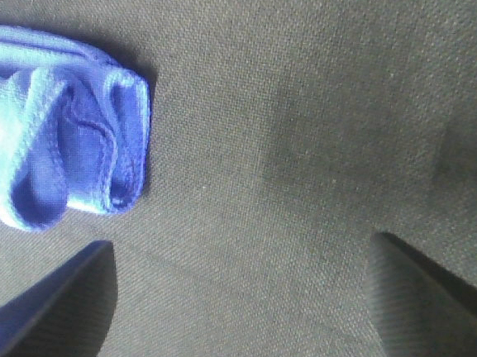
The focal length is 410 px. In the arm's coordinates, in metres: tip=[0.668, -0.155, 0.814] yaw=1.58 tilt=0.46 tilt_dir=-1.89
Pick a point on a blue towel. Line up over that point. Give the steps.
Blue towel: pixel (74, 133)
Spot straight below the gripper: (297, 205)
Error right in the picture ≈ -0.090 m
Error up in the picture ≈ 0.029 m
Picture right, in the arm's axes = (cos(yaw), sin(yaw)) = (cos(1.58), sin(1.58)) = (-0.009, 1.000)
Picture up, in the arm's axes = (-sin(yaw), cos(yaw)) = (-1.000, -0.009)
Move = error right · picture right + error up · picture up = -0.090 · (-0.009, 1.000) + 0.029 · (-1.000, -0.009) = (-0.028, -0.090) m
Target = tip + move = (0.668, -0.155) + (-0.028, -0.090) = (0.640, -0.245) m
Length of the move = √((-0.028)² + (-0.090)²) = 0.094 m
Already lined up (within 0.02 m)? 0.094 ≥ 0.02, so no
